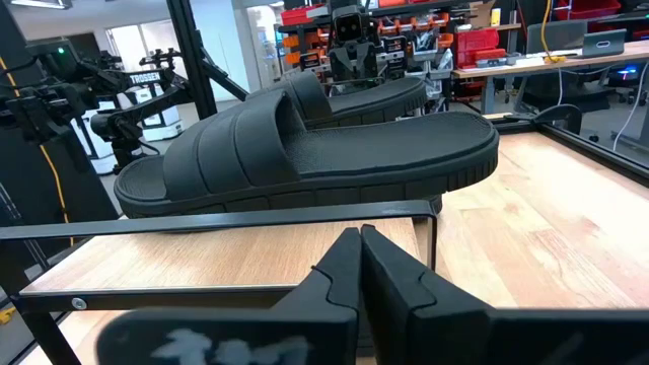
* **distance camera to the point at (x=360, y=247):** 8.7 cm
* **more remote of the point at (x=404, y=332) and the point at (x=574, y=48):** the point at (x=574, y=48)
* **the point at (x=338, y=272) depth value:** 7.1 cm
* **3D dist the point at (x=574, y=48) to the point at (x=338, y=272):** 304.3 cm
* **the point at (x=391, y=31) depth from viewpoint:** 205.6 cm
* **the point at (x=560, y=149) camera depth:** 61.1 cm
